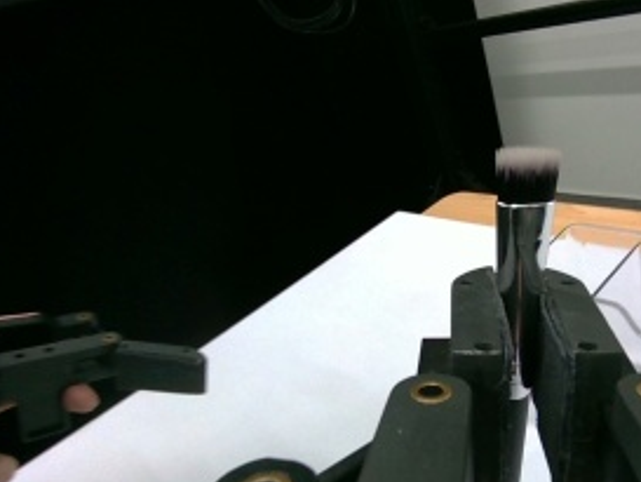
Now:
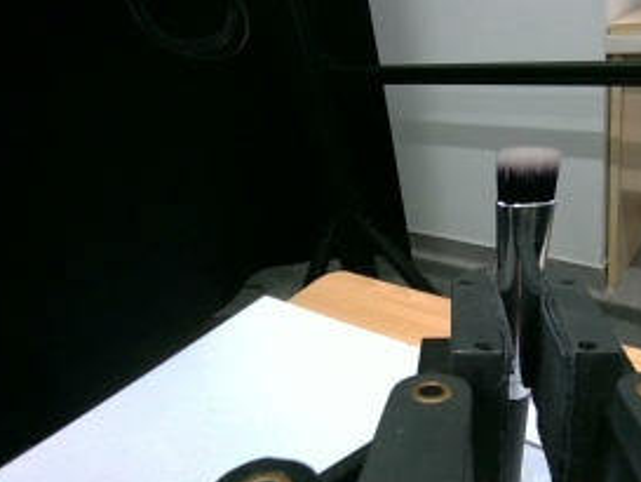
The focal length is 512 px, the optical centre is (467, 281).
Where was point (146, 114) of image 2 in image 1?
[275, 89]
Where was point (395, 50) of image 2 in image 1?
[490, 2]
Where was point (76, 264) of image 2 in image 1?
[229, 224]
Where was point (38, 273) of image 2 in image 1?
[203, 233]
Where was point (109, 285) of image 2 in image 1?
[255, 243]
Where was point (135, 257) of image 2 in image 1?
[273, 218]
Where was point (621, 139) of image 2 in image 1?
out of view
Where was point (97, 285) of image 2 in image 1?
[246, 243]
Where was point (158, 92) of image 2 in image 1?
[284, 69]
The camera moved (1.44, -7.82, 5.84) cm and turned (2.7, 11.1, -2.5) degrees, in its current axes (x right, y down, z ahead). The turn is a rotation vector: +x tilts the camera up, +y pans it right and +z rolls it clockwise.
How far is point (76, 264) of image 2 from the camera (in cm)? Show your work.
Same point in image 1: (229, 224)
Lens distortion: small
Without the rotation = (229, 224) rotated by (-2.7, -11.1, 2.5) degrees = (99, 229)
Disparity in y = 229 - 264 = -35 px
Pixels from centre = 229 - 281 = -52 px
Depth = (focal length * move down - pixels from centre * move ahead) / disparity = (512 * (-7.82) - (-52) * 5.84) / (-35) = (-4003.84 - (-303.68)) / (-35) = -3700.16 / (-35) = 105.7 cm
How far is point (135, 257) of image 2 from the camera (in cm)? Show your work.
Same point in image 1: (273, 218)
Lens distortion: small
Without the rotation = (273, 218) rotated by (-2.7, -11.1, 2.5) degrees = (153, 226)
Disparity in y = 226 - 257 = -31 px
Pixels from centre = 226 - 281 = -55 px
Depth = (focal length * move down - pixels from centre * move ahead) / disparity = (512 * (-7.82) - (-55) * 5.84) / (-31) = (-4003.84 - (-321.2)) / (-31) = -3682.64 / (-31) = 118.8 cm
